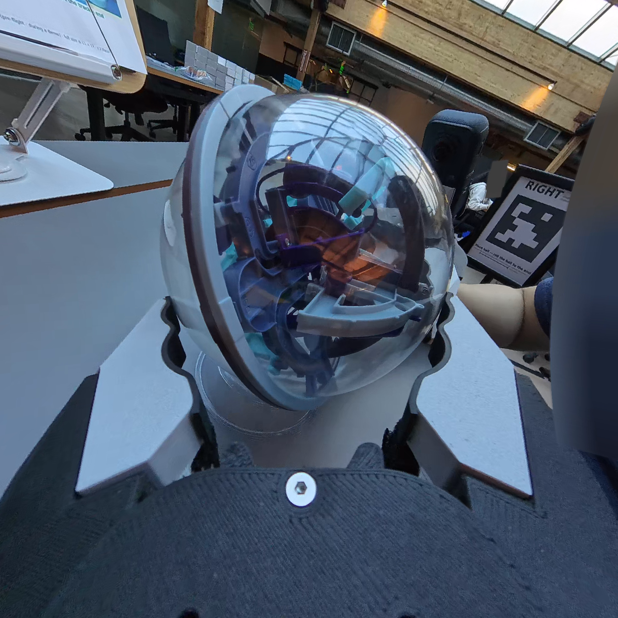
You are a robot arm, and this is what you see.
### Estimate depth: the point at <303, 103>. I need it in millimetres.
109 mm, roughly.

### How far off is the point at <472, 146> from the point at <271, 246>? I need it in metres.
Looks like 0.200 m.

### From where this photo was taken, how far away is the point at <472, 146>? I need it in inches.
The point at <472, 146> sits about 7.9 in away.

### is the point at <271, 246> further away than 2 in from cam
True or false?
true

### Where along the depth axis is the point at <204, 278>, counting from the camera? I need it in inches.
About 3.3 in.

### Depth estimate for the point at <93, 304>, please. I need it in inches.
8.7 in, roughly.

